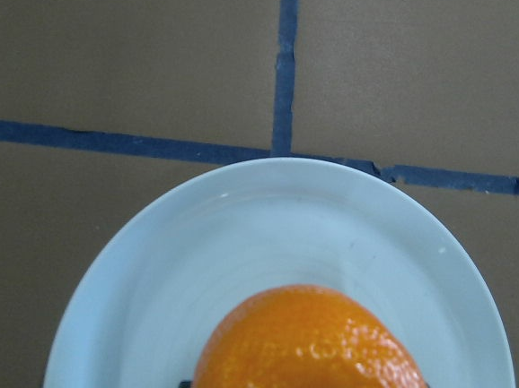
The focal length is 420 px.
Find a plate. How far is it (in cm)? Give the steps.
Pixel: (275, 219)
Edge pixels: (86, 272), (479, 272)
Span in the image = 479 − 86 = 393 px
Real span ≈ 16.7 cm
Depth = focal length × real span / span in the image = 420 × 16.7 / 393 = 17.8 cm
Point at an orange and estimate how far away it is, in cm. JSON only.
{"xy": [309, 341], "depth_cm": 14.1}
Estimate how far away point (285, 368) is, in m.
0.136
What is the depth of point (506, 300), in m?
0.203
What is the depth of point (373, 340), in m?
0.148
